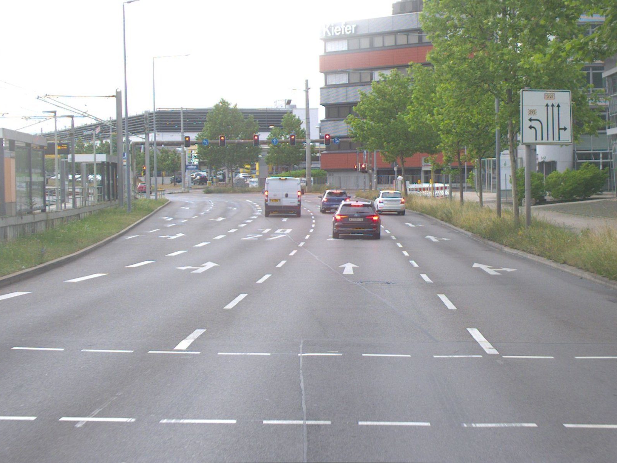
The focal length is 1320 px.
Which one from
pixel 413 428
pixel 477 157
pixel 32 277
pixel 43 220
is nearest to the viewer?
pixel 413 428

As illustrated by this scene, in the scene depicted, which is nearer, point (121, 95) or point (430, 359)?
point (430, 359)

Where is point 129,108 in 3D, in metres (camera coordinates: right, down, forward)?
(-10.52, -7.21, 77.88)

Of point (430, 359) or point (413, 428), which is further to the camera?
point (430, 359)

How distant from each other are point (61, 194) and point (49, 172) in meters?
3.45

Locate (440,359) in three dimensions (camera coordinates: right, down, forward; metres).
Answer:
(1.35, 1.30, 13.53)

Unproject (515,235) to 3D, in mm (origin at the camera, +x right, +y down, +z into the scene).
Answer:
(6974, 147, 44435)

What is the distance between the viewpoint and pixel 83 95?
7821 cm

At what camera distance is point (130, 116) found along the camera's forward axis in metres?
78.0

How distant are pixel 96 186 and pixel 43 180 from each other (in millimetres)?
19283

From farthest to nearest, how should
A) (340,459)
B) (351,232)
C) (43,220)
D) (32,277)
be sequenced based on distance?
(351,232)
(43,220)
(32,277)
(340,459)

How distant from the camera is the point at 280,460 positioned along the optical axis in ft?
26.3

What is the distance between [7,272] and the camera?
2406 centimetres

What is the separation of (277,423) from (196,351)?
430 cm

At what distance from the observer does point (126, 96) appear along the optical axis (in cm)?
7773

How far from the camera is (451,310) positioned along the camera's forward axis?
62.3ft

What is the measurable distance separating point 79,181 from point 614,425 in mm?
48801

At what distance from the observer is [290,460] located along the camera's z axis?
316 inches

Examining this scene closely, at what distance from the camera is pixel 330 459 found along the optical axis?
7.98 m

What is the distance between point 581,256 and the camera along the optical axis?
29654 millimetres

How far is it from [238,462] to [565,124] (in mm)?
35888

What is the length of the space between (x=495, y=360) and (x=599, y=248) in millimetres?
17927

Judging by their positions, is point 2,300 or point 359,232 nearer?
point 2,300
